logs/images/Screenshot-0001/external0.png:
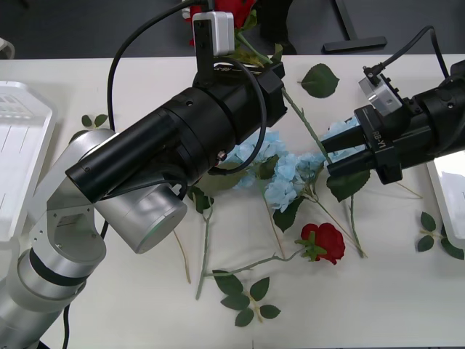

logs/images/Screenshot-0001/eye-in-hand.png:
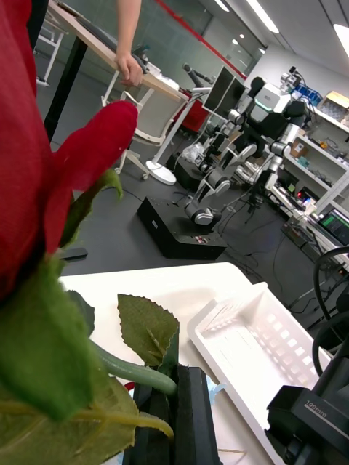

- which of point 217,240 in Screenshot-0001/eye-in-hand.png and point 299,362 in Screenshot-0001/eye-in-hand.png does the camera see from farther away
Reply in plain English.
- Farther: point 217,240 in Screenshot-0001/eye-in-hand.png
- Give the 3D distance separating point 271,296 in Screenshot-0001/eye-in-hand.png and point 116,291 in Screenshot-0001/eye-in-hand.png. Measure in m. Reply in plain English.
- About 0.41 meters.
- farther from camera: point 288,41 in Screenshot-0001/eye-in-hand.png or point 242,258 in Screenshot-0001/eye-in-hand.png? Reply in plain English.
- Point 288,41 in Screenshot-0001/eye-in-hand.png, it's more distant.
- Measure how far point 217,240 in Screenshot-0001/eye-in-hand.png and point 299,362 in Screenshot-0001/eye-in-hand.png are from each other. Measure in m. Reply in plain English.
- They're about 2.03 meters apart.
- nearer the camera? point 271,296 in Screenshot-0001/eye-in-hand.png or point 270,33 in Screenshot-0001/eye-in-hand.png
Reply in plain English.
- Point 271,296 in Screenshot-0001/eye-in-hand.png, by the look of it.
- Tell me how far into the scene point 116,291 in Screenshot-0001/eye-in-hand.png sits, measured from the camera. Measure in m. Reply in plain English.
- Estimated at 0.62 meters.
